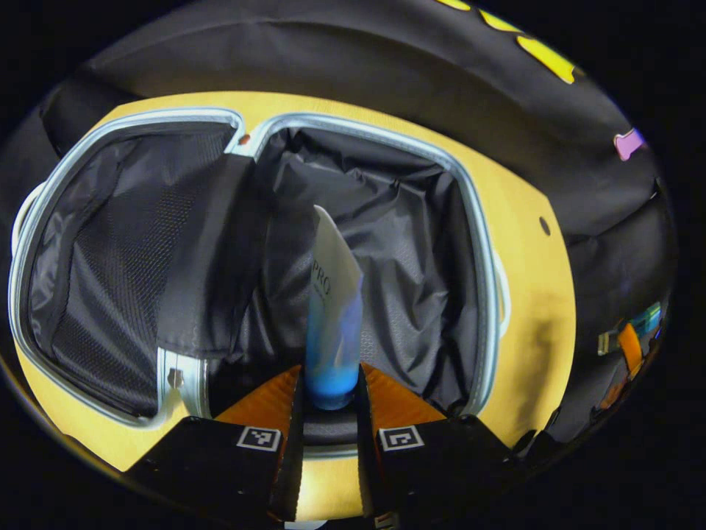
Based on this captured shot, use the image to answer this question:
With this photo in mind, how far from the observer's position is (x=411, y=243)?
245 mm

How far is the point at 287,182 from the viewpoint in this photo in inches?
8.69

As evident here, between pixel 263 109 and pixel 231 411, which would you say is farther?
pixel 263 109

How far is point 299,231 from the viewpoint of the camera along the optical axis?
208mm

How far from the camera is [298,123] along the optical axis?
0.615 ft

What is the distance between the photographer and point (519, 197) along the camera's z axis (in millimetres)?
425

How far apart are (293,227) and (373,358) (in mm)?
152

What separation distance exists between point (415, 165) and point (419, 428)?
0.27 meters

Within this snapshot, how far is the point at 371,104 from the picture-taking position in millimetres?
309

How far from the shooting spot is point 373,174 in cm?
26.2

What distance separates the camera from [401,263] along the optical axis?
23.2cm

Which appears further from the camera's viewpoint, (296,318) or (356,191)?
(356,191)

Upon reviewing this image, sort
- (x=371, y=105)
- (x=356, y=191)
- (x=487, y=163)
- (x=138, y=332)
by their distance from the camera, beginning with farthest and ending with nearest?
1. (x=487, y=163)
2. (x=371, y=105)
3. (x=356, y=191)
4. (x=138, y=332)

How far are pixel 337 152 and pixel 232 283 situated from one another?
0.615 ft

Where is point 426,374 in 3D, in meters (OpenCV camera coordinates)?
(0.074, 0.120, 0.200)

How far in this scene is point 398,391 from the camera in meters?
0.10

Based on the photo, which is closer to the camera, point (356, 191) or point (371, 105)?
point (356, 191)

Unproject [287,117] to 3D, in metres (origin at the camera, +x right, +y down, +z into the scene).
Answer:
(-0.059, -0.161, 0.178)

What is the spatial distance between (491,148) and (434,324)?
0.43 m

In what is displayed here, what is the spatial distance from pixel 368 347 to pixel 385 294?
0.06 metres

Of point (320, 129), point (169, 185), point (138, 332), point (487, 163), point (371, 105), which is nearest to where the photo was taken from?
point (138, 332)

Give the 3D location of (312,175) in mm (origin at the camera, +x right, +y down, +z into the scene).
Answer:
(-42, -110, 236)

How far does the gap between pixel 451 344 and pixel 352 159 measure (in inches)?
9.54
